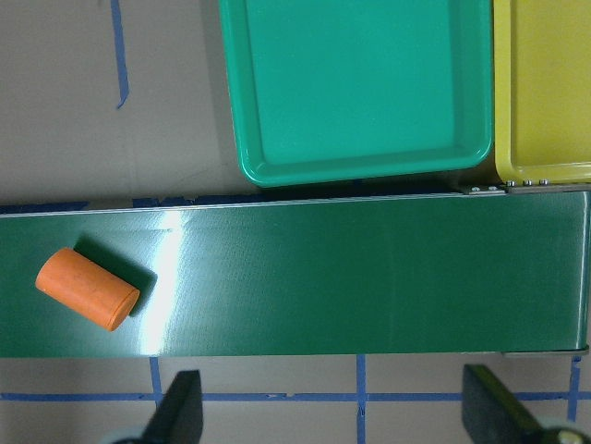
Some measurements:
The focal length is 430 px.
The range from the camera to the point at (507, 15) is 38.9 centimeters.
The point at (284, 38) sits 43.1 centimeters from the camera.
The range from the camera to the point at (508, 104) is 40.1 centimeters.
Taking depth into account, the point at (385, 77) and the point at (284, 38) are 10.8 centimeters apart.
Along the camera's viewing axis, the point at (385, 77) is 43.1 centimeters out.
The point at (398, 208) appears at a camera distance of 38.5 centimeters.
